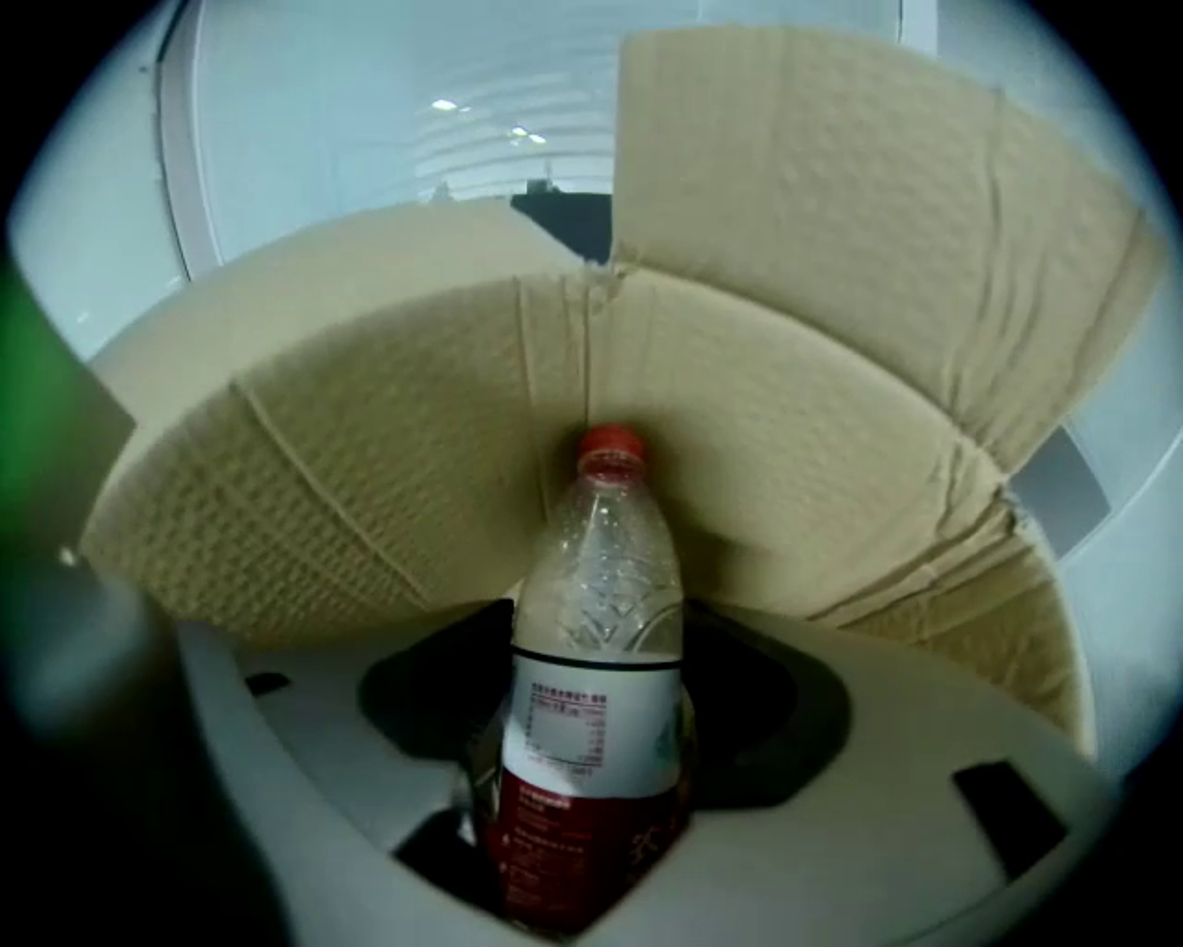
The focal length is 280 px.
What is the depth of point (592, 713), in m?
0.066
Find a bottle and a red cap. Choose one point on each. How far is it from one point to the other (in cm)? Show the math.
Bottle: pixel (614, 570), depth: about 8.8 cm
Red cap: pixel (610, 439), depth: about 11.4 cm
Gap in the image plane: about 4.5 cm
Depth gap = 11.4 - 8.8 = 2.6 cm
Distance = sqrt(gap in the image plane^2 + depth gap^2) = sqrt(4.5^2 + 2.6^2) = 5.2 cm
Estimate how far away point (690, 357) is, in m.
0.095
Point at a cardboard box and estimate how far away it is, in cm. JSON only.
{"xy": [352, 389], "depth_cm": 6.6}
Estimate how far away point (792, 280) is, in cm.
6.0
